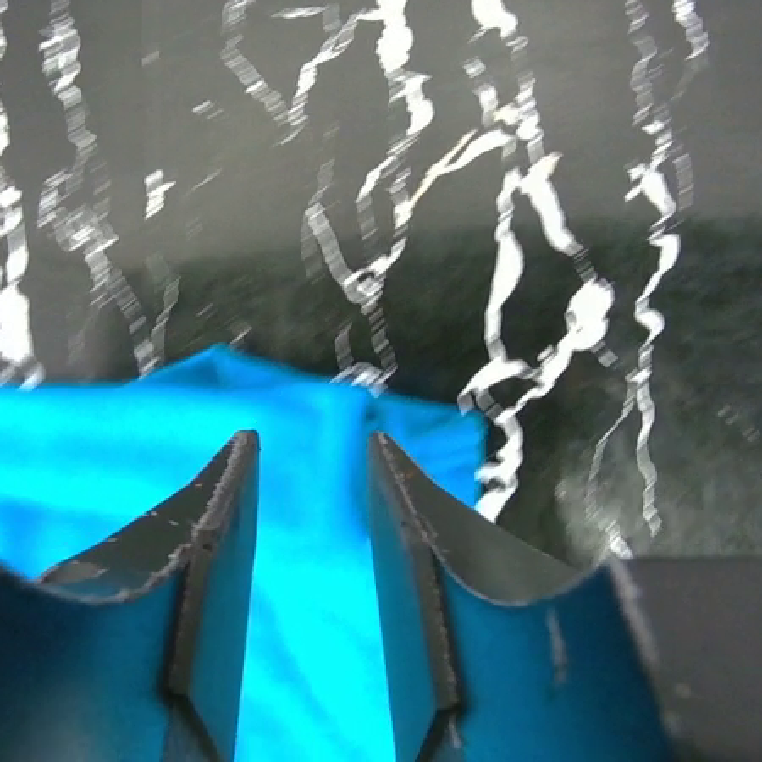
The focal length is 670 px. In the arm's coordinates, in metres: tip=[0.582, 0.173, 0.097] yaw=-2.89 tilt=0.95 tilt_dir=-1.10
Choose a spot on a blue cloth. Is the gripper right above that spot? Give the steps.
Blue cloth: pixel (16, 478)
Spot straight below the gripper: (350, 438)
Gap right in the image ≈ -0.112 m
Gap up in the image ≈ -0.015 m
Image right, in the arm's axes = (cos(yaw), sin(yaw)) = (cos(-2.89), sin(-2.89)) = (-0.969, -0.249)
Image up, in the arm's axes = (-sin(yaw), cos(yaw)) = (0.249, -0.969)
Move = gap right × image right + gap up × image up = -0.112 × (-0.969, -0.249) + (-0.015) × (0.249, -0.969) = (0.105, 0.042) m
Target = tip + move = (0.582, 0.173) + (0.105, 0.042) = (0.687, 0.215) m
Length of the move = √(0.105² + 0.042²) = 0.113 m
Lined up (within 0.02 m)? 0.113 ≥ 0.02, so no
